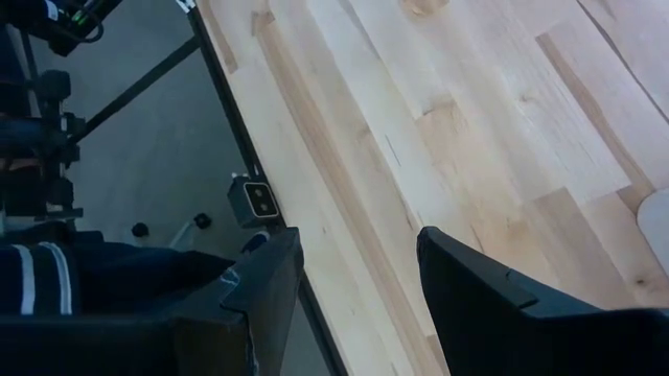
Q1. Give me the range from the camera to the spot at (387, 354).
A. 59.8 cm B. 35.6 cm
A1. B

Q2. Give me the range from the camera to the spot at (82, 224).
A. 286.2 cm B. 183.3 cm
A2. B

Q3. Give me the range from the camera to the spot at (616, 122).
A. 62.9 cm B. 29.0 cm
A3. B

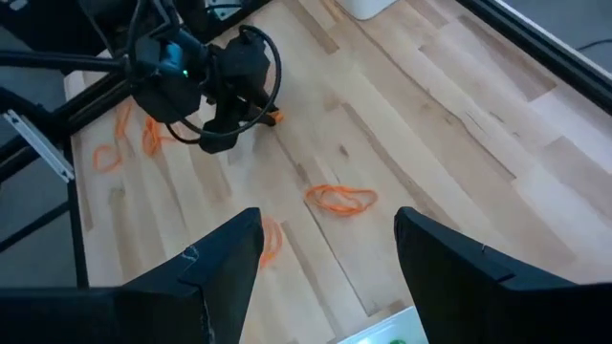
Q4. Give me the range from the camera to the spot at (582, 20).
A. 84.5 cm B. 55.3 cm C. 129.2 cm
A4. C

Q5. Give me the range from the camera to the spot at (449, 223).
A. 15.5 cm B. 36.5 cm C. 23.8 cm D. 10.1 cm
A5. B

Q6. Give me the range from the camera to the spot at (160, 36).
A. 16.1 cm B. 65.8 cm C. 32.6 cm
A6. C

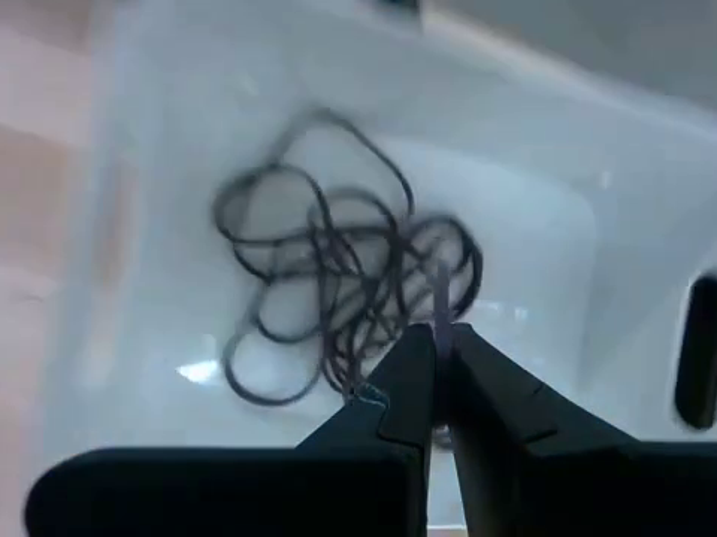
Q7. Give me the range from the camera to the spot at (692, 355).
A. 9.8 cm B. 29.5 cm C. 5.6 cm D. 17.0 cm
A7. D

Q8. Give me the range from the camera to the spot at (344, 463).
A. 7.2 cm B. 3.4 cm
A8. B

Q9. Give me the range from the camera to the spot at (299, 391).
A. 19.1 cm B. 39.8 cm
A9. A

